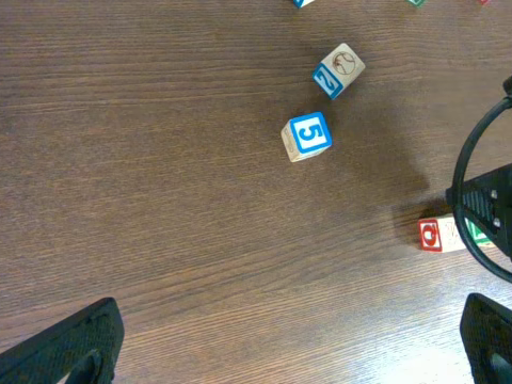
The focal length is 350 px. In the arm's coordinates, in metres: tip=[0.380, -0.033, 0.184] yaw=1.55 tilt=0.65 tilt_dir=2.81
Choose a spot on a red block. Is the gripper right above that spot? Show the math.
Red block: at (431, 234)
Spot straight below the gripper: (238, 271)
Gap right in the image ≈ 0.170 m
Gap up in the image ≈ 0.032 m
Image right, in the arm's axes = (cos(yaw), sin(yaw)) = (cos(1.55), sin(1.55)) = (0.021, 1.000)
Image up, in the arm's axes = (-sin(yaw), cos(yaw)) = (-1.000, 0.021)
Move = gap right * image right + gap up * image up = 0.170 * (0.021, 1.000) + 0.032 * (-1.000, 0.021) = (-0.028, 0.171) m
Goal = tip + move = (0.380, -0.033) + (-0.028, 0.171) = (0.352, 0.138) m
Length of the move = sqrt((-0.028)^2 + 0.171^2) = 0.173 m
Lined up (within 0.02 m)? 0.173 >= 0.02, so no
